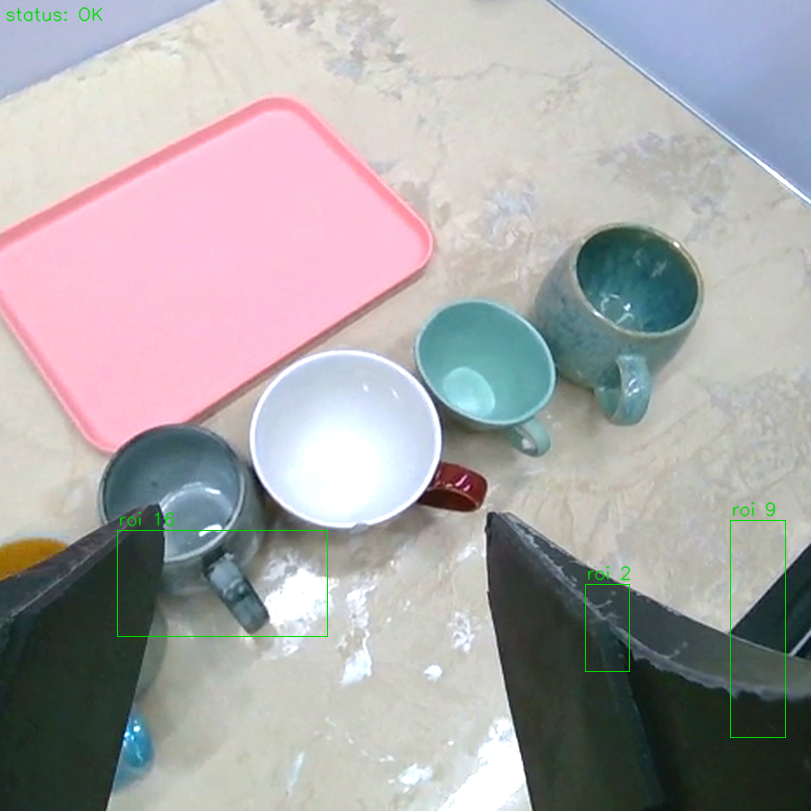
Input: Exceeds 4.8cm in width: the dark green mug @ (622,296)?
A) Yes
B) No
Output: A
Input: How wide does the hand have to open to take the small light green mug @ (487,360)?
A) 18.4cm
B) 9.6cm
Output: B
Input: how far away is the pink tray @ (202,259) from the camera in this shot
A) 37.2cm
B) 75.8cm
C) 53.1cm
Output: C
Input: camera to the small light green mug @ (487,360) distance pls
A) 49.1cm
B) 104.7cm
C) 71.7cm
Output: A
